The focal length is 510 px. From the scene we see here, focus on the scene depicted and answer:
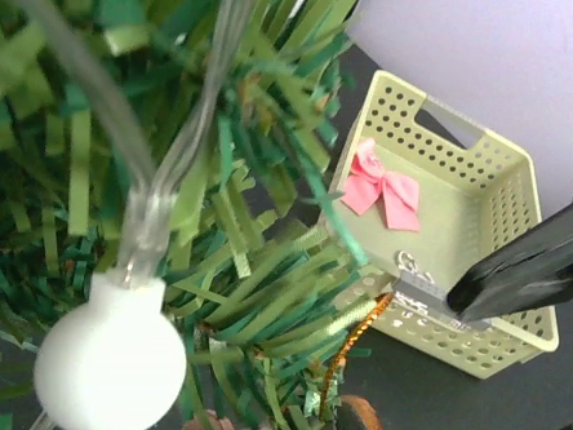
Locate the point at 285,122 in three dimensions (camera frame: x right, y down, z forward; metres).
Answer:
(0.000, -0.011, 0.063)

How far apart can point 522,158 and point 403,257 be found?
0.687 feet

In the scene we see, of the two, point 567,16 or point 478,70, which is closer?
point 567,16

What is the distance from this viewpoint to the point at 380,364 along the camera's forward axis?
0.405 meters

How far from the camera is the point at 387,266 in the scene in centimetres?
36.9

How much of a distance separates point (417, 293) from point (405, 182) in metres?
0.224

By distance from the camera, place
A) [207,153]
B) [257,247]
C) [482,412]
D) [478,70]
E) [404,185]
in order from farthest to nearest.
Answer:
[478,70], [404,185], [482,412], [257,247], [207,153]

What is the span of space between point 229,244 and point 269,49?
0.029 m

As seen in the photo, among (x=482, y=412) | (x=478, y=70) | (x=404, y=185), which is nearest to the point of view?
(x=482, y=412)

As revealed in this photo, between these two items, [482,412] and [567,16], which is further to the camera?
[567,16]

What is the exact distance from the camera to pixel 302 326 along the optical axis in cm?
7.8

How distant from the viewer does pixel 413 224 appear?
539mm

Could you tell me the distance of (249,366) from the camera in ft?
0.259

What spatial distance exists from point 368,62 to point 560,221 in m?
0.721

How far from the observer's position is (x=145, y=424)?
2.15 inches

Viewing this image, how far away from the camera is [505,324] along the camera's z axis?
14.69 inches

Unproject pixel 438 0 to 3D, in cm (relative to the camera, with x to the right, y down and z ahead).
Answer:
(22.4, -31.5, 75.6)

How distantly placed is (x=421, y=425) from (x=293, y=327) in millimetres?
351

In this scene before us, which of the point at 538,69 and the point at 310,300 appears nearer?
the point at 310,300

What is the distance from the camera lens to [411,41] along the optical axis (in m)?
0.803

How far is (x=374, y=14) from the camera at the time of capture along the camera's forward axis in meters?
0.839

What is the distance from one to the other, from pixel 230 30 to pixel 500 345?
15.85 inches

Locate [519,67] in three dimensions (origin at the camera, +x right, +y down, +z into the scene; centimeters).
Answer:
(32.2, -20.3, 69.5)
